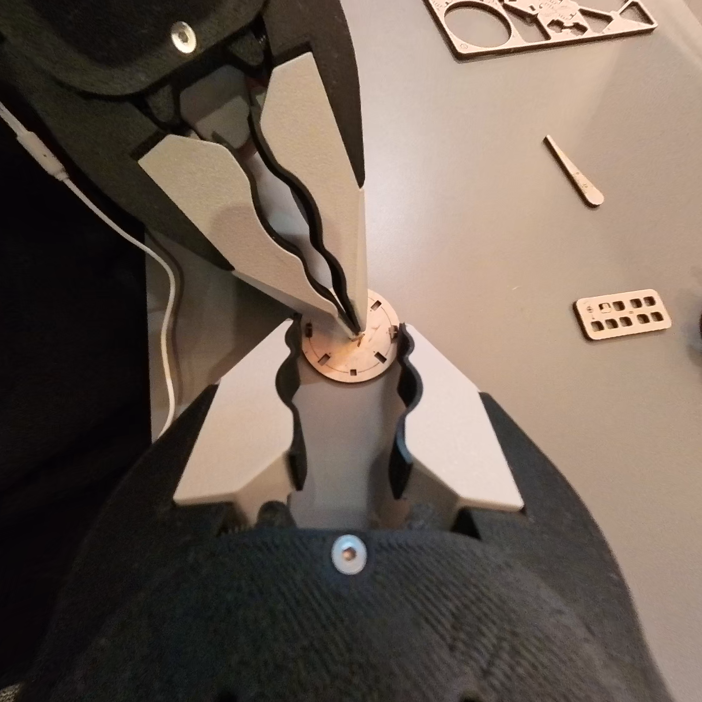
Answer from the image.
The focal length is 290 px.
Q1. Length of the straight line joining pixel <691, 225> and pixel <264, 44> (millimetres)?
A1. The distance is about 273 mm.

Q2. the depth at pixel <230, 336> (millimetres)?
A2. I'd say 150 mm.

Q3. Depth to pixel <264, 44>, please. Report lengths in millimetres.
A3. Estimated at 88 mm.

